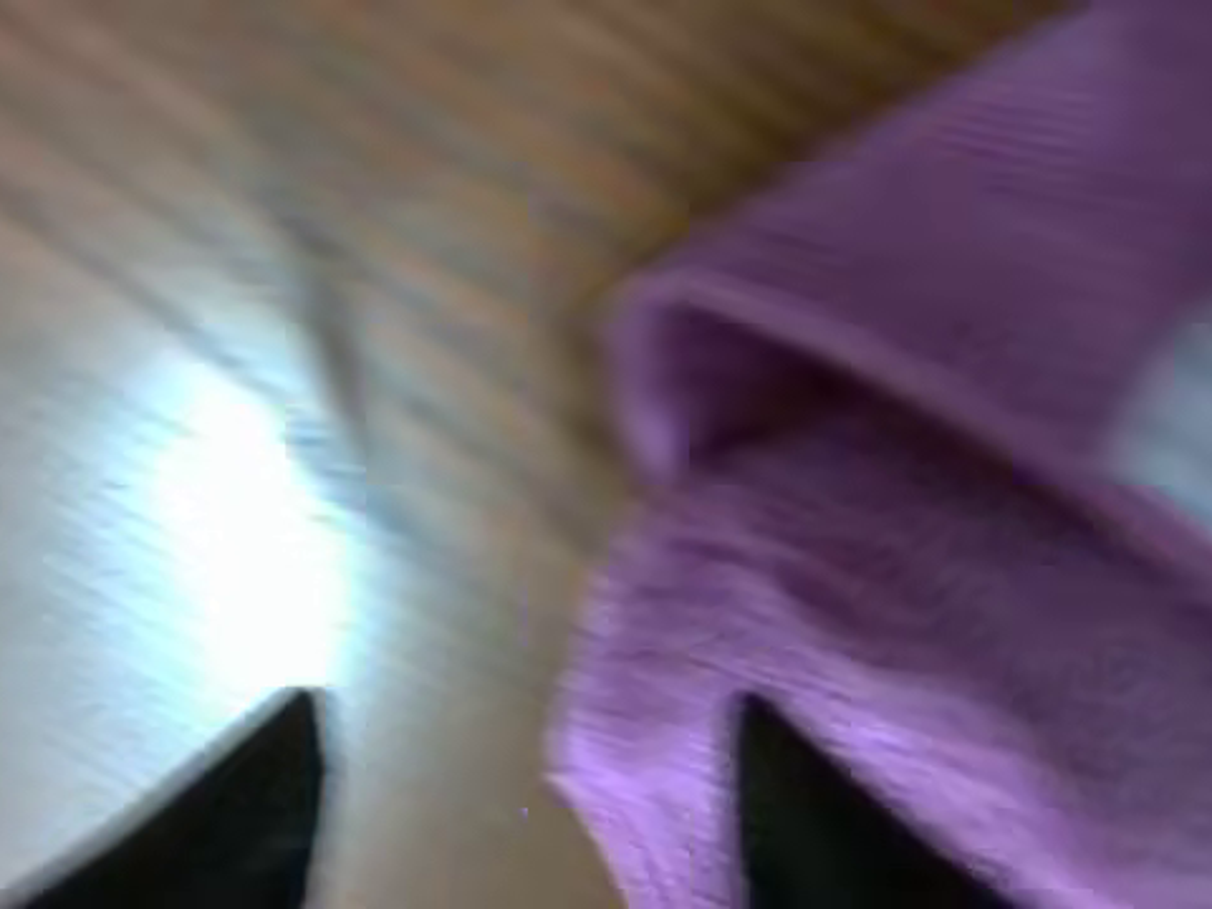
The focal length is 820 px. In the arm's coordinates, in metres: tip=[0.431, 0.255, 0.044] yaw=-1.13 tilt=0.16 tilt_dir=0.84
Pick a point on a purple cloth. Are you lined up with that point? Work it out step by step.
Purple cloth: at (895, 564)
Going straight down, the gripper lands at: (540, 562)
Gap right in the image ~ 0.048 m
Gap up in the image ~ 0.016 m
Image right, in the arm's axes = (cos(yaw), sin(yaw)) = (cos(-1.13), sin(-1.13)) = (0.427, -0.904)
Image up, in the arm's axes = (-sin(yaw), cos(yaw)) = (0.904, 0.427)
Move = gap right * image right + gap up * image up = 0.048 * (0.427, -0.904) + 0.016 * (0.904, 0.427) = (0.035, -0.037) m
New position = tip + move = (0.431, 0.255) + (0.035, -0.037) = (0.466, 0.218) m
Length of the move = sqrt(0.035**2 + (-0.037)**2) = 0.051 m
Lined up (within 0.02 m)? 0.051 >= 0.02, so no
